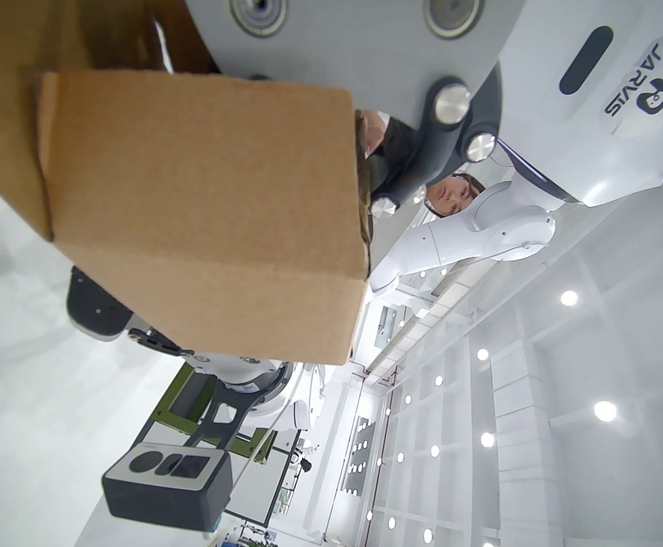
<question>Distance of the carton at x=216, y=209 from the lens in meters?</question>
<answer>0.06 m</answer>
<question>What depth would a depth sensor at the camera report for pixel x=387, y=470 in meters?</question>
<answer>5.16 m</answer>
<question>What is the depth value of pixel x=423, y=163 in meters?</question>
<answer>0.07 m</answer>
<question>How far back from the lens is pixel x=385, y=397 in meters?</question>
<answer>6.14 m</answer>
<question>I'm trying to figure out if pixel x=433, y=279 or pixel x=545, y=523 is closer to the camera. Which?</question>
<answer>pixel x=545, y=523</answer>
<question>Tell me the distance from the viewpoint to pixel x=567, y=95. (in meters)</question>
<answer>0.26 m</answer>
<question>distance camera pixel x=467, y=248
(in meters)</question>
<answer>0.46 m</answer>
